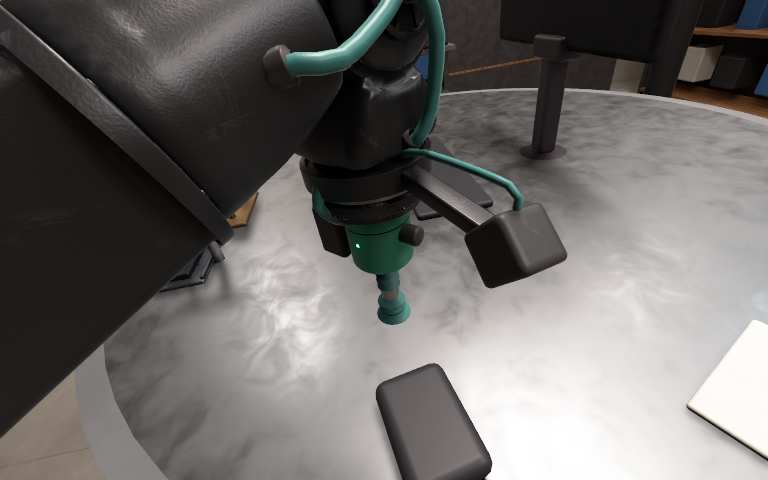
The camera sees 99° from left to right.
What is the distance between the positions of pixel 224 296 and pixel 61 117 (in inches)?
23.65

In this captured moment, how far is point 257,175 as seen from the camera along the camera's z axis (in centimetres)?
10.6

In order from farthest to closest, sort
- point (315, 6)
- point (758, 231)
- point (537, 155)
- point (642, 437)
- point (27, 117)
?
point (537, 155) > point (758, 231) > point (642, 437) > point (315, 6) > point (27, 117)

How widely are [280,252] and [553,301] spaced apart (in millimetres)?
517

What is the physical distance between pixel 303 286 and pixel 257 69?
0.54m

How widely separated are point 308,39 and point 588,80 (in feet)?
12.75

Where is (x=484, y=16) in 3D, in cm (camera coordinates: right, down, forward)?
(82.1, -182.6, 271.8)

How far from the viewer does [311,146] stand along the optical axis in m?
0.15

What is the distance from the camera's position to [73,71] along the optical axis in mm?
65

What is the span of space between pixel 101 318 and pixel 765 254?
0.78 meters

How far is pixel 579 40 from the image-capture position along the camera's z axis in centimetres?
67.5

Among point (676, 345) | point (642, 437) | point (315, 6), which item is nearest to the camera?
point (315, 6)

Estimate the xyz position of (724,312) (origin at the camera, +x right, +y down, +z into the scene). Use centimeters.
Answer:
(45.1, 9.6, 44.1)

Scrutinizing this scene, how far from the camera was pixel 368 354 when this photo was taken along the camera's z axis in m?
0.47

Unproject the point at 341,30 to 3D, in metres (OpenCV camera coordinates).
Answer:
(-0.014, -0.070, 0.111)

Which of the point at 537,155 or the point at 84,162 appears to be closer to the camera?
the point at 84,162

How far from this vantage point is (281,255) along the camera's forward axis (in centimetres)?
69.1

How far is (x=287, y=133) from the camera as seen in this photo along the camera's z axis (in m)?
0.11

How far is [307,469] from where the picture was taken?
0.36 meters

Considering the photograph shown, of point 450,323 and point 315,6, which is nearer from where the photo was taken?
point 315,6

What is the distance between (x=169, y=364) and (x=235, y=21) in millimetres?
561

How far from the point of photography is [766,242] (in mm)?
531
